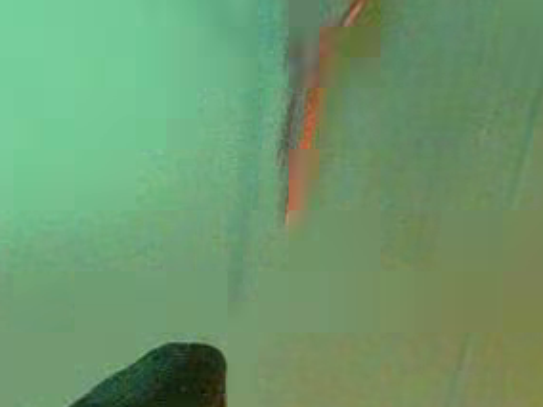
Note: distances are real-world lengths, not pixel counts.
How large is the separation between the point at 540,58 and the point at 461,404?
0.065m

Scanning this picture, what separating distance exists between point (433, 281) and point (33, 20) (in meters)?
0.082

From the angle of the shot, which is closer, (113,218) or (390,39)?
(390,39)

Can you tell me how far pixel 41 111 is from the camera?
15.1 centimetres

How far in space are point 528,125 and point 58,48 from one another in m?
0.081

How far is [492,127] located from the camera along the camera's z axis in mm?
123

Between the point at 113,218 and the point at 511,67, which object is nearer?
the point at 511,67

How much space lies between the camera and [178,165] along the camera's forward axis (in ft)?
0.473

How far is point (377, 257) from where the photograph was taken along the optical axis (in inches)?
5.37

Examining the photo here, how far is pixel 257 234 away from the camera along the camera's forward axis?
0.144 metres

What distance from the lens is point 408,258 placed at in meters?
0.135

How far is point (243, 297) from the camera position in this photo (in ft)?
0.491

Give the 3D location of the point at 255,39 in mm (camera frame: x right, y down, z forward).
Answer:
(-2, -25, 127)

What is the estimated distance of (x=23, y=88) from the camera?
15.0cm

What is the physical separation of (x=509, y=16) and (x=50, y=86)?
0.266 feet

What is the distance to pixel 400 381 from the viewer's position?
5.68 inches

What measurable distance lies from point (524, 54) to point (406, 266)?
0.135 ft

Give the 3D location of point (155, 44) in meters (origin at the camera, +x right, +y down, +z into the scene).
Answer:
(-0.018, -0.026, 0.135)

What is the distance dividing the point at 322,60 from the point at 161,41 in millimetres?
28

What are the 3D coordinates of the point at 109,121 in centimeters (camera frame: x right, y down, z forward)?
(-2.8, -1.4, 14.6)
